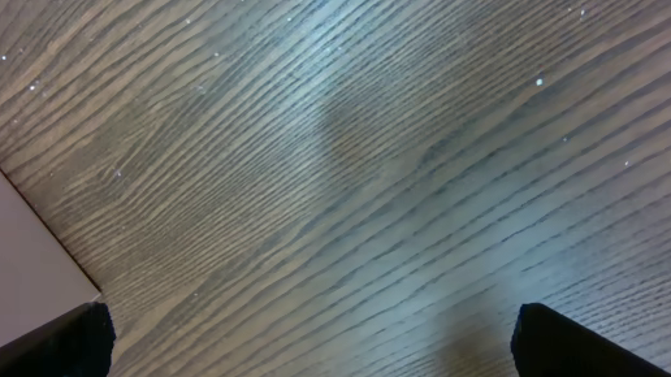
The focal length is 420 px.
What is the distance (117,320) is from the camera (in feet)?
0.934

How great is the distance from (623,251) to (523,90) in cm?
9.8

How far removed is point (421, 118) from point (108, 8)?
176 millimetres

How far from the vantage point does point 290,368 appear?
27.6 centimetres

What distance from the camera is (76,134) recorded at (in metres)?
0.242

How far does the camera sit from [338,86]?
8.38 inches

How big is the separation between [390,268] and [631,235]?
12.0 centimetres

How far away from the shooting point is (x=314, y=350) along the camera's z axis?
269mm

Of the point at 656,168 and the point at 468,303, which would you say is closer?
the point at 656,168

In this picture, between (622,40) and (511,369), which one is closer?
(622,40)

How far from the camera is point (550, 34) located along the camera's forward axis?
0.193 m

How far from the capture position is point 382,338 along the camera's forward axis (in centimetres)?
25.9

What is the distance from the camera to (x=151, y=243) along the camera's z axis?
26.0cm

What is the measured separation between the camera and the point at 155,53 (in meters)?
0.219

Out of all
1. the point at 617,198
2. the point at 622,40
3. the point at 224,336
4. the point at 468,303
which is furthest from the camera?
the point at 224,336

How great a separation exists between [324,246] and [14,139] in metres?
0.205

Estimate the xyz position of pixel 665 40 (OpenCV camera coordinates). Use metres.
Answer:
(0.142, -0.064, 0.188)

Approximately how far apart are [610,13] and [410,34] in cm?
8.5

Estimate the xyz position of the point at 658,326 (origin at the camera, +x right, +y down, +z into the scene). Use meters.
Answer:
(0.167, 0.072, 0.232)

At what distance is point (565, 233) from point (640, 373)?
0.172m

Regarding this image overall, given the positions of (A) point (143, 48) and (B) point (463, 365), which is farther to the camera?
(B) point (463, 365)

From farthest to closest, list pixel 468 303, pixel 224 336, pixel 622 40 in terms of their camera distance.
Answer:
pixel 224 336 > pixel 468 303 > pixel 622 40

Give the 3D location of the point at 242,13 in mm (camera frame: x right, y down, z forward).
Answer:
(-47, -88, 207)
